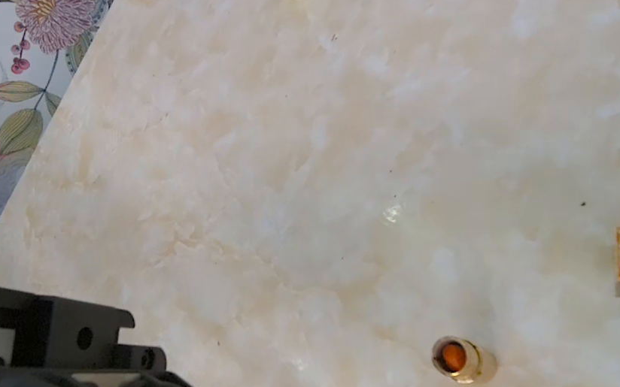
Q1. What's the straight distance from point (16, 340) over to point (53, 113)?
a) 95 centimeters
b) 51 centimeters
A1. b

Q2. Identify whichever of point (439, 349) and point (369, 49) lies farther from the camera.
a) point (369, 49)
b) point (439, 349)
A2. a

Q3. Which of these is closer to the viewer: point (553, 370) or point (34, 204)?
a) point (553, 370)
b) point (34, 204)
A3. a

